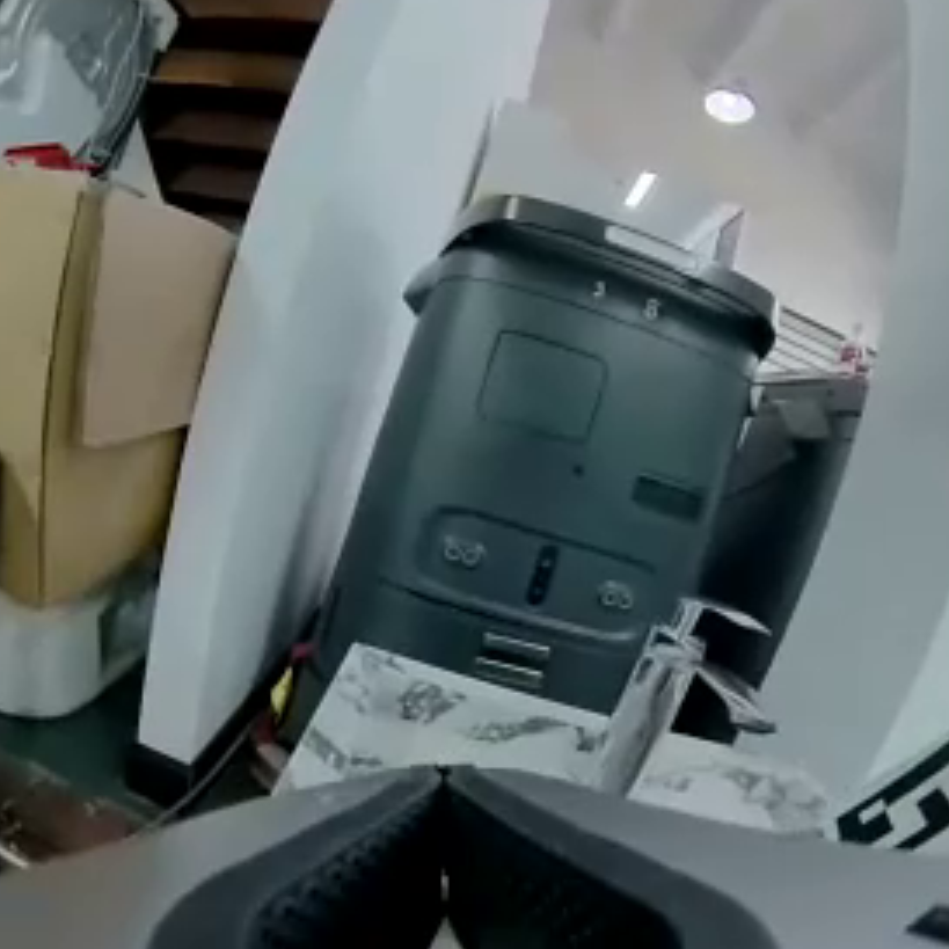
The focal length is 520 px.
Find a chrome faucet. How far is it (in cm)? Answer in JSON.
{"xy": [672, 655], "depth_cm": 33.9}
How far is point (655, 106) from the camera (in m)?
3.753
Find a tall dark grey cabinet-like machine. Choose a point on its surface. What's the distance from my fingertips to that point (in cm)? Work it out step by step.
Where the fingertips would meet: pixel (471, 753), depth ≈ 11.0 cm
Tall dark grey cabinet-like machine: pixel (550, 464), depth ≈ 69.8 cm
Ahead = object depth − fingertip depth = 69.8 − 11.0 = 58.8 cm
Right of the fingertips ≈ 14.8 cm
Down from the fingertips ≈ -11.8 cm
Distance = √(ahead² + right² + down²) = √(58.8² + 14.8² + (-11.8)²) = 61.8 cm
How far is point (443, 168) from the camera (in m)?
1.177
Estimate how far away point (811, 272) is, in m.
3.966
